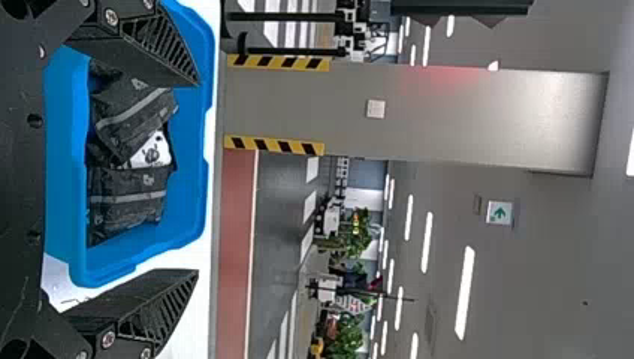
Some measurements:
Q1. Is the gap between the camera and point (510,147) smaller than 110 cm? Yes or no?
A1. no

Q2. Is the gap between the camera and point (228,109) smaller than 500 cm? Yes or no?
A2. yes

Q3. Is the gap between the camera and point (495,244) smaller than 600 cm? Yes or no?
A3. yes

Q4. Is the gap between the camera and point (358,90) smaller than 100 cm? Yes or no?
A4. no

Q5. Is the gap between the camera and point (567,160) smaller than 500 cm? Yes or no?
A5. yes

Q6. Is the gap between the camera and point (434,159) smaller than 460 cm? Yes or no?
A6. yes

